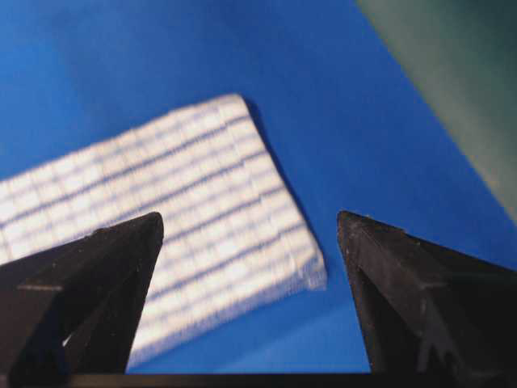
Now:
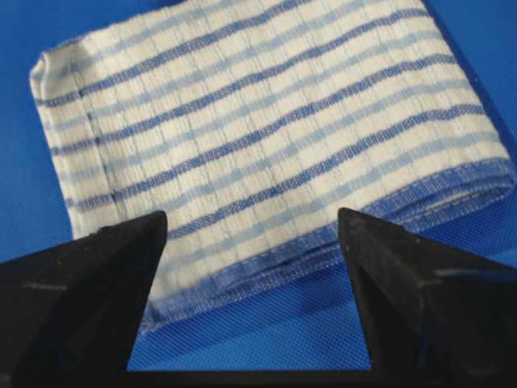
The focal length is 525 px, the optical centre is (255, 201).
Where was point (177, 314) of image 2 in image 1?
out of view
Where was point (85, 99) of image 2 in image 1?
out of view
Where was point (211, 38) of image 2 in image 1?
out of view
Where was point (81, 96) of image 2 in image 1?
out of view
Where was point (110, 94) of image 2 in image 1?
out of view
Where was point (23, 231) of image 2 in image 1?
out of view
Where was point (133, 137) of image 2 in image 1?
out of view
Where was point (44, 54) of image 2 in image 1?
out of view
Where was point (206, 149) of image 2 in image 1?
out of view
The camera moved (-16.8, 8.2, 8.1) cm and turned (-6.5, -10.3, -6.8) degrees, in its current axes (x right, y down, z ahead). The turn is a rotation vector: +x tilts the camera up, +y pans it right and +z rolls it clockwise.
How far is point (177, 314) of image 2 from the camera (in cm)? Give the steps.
Same point in image 1: out of view, so can't triangulate
Estimated depth ≈ 21.1 cm
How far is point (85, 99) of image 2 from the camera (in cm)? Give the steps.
Same point in image 1: out of view, so can't triangulate
Estimated depth ≈ 23.9 cm
